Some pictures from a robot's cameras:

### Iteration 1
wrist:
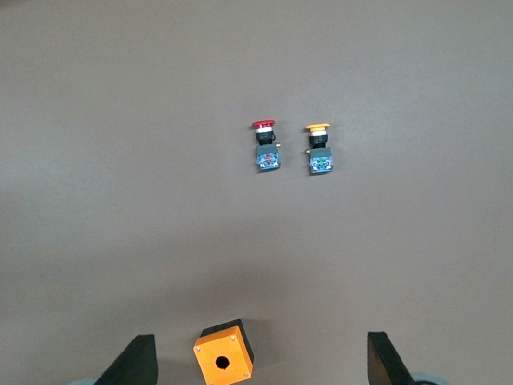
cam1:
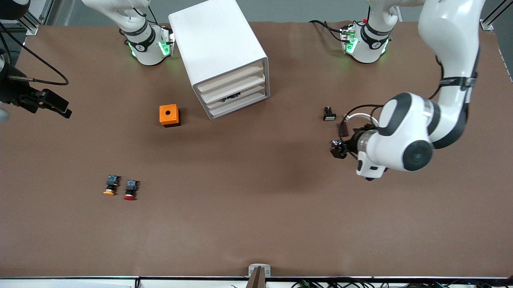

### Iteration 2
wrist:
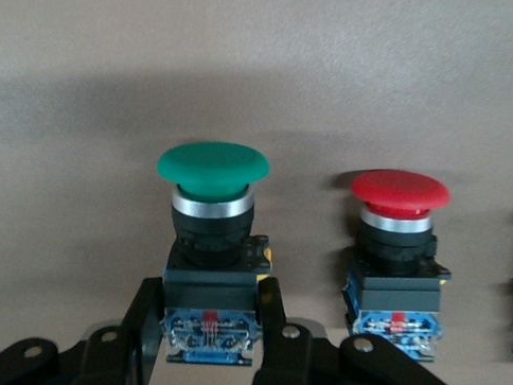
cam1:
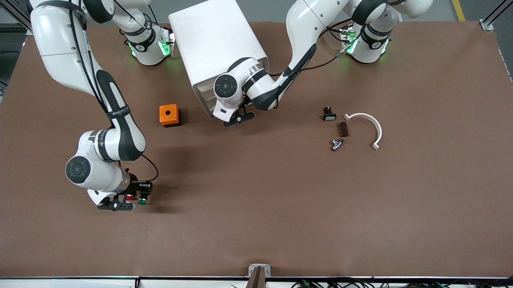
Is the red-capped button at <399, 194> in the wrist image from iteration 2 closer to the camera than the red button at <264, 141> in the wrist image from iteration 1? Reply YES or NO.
YES
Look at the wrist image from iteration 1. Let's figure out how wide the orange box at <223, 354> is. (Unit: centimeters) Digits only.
8.3
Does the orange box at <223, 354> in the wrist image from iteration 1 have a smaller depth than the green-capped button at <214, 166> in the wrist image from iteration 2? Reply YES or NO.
NO
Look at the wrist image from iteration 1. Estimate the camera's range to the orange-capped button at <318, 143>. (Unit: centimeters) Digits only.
56.9
